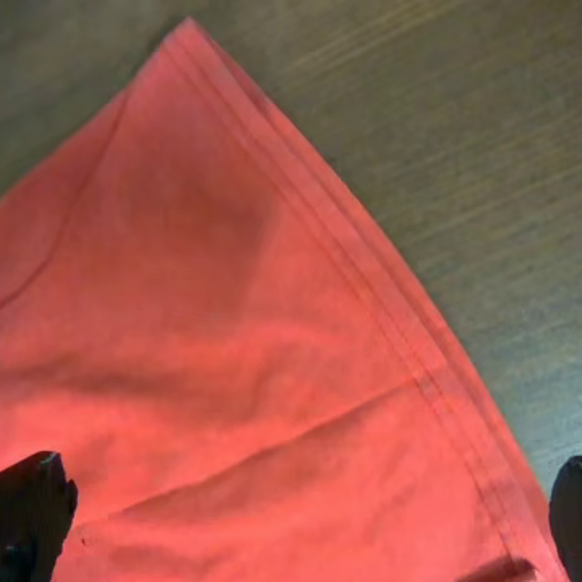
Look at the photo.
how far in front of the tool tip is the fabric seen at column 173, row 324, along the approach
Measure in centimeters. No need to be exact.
Approx. 11 cm.
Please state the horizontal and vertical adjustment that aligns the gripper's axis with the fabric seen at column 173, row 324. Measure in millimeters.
Move 56 mm to the left and 29 mm down.
